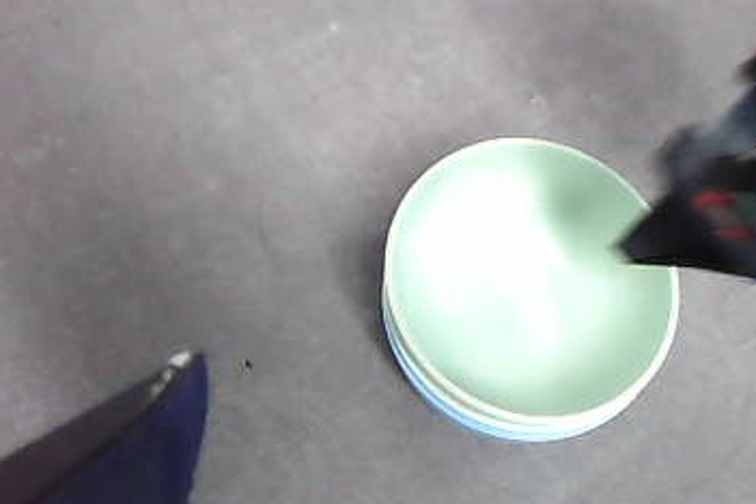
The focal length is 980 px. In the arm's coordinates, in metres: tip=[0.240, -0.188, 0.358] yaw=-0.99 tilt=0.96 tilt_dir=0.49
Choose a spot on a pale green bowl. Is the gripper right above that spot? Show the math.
Pale green bowl: at (518, 309)
Going straight down, the gripper lands: below the image
Offset right in the image ≈ 0.055 m
Offset up in the image ≈ 0.185 m
Image right, in the arm's axes = (cos(yaw), sin(yaw)) = (cos(-0.99), sin(-0.99)) = (0.549, -0.836)
Image up, in the arm's axes = (-sin(yaw), cos(yaw)) = (0.836, 0.549)
Move = offset right · image right + offset up · image up = 0.055 · (0.549, -0.836) + 0.185 · (0.836, 0.549) = (0.185, 0.056) m
Goal = tip + move = (0.240, -0.188) + (0.185, 0.056) = (0.425, -0.132) m
Length of the move = √(0.185² + 0.056²) = 0.193 m
Lined up (within 0.02 m)? 0.193 ≥ 0.02, so no
